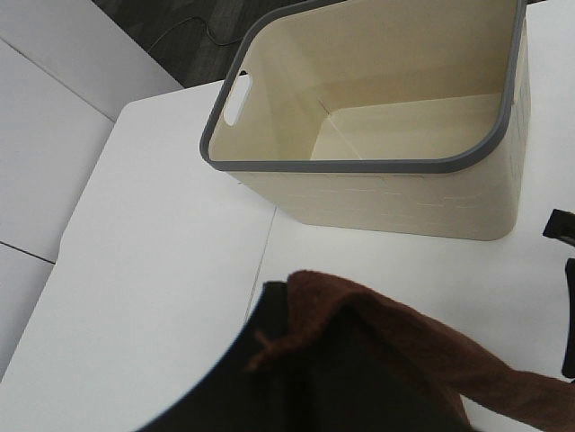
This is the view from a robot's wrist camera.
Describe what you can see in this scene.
A cream bin with a grey rim and a handle hole sits on a white surface. A reddish-brown cloth stretches across the lower right, next to a blurry dark shape at the bottom edge. Another black object shows at the right edge, and a dark floor with a cable is at the top.
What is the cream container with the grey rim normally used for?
Holding or storing things
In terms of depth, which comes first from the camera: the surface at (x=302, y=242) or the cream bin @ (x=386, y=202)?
The cream bin @ (x=386, y=202)
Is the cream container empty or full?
The part of the container that can be seen looks empty.
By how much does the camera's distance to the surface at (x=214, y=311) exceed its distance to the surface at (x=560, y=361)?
26.5 centimetres
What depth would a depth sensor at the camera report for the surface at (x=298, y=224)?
69.3 centimetres
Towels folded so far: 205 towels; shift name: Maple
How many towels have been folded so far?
205 towels
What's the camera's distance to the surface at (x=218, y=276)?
73.4 centimetres
